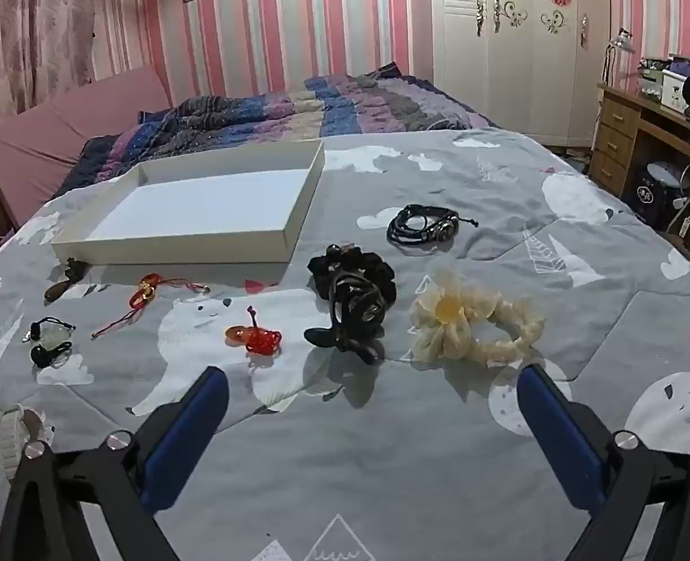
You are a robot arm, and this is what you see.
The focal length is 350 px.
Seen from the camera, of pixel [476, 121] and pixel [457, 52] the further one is pixel [457, 52].
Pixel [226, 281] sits 1.0 feet from the camera.
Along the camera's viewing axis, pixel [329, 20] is 7.2 feet out.
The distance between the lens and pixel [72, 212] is 1.5 feet.
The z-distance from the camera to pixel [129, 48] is 6.6 feet.
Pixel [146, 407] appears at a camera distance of 0.6 feet.
